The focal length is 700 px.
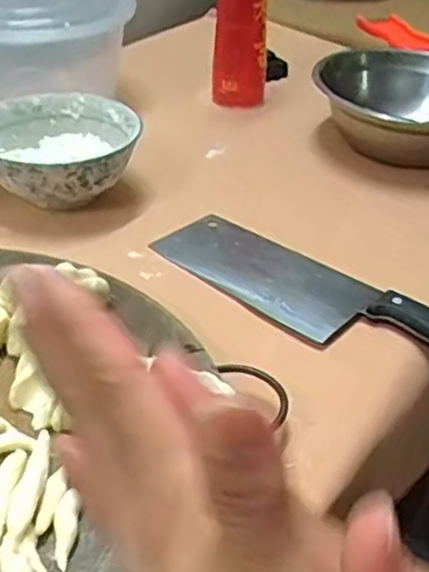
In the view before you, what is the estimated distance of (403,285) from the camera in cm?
77.0

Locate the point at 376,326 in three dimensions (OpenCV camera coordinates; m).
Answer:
(0.118, 0.030, 0.508)

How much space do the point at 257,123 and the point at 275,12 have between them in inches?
13.46

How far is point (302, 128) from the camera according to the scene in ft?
2.60

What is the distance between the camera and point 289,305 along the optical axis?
1.691ft

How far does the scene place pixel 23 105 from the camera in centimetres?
67.1

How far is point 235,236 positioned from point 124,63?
35.8 cm

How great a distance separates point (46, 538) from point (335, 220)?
49.2cm

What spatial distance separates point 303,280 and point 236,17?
40.0cm

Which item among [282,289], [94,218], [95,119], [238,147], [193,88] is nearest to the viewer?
[282,289]

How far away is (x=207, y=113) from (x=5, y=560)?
0.62 meters

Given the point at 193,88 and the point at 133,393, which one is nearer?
the point at 133,393

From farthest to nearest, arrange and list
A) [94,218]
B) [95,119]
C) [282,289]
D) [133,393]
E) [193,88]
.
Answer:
[193,88], [95,119], [94,218], [282,289], [133,393]

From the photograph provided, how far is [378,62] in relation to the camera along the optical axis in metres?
0.83

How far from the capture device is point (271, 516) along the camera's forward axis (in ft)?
0.49

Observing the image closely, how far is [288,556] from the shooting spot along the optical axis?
0.498 ft

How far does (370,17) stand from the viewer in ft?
3.43

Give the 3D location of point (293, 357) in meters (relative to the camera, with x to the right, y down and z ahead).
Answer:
(0.055, 0.050, 0.485)

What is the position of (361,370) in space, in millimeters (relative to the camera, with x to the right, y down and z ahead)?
(102, 59, 483)

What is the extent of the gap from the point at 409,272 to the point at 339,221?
101mm

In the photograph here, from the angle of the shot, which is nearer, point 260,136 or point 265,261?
point 265,261

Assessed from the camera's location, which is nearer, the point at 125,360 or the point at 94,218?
the point at 125,360

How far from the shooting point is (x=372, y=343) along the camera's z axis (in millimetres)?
502
